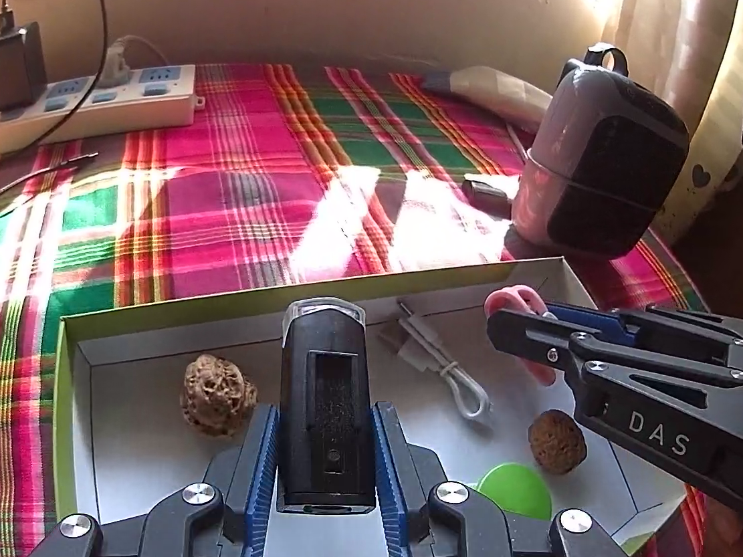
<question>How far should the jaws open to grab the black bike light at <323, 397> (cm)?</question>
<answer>2.5 cm</answer>
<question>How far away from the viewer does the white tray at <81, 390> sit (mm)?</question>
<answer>138 mm</answer>
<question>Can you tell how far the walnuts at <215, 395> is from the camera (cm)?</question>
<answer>13.0 cm</answer>
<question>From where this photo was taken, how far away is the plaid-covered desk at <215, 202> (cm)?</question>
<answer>22.8 cm</answer>
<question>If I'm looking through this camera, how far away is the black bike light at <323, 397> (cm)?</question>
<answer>11.0 cm</answer>
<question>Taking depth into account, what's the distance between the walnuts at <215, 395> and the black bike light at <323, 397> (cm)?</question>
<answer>4.1 cm</answer>
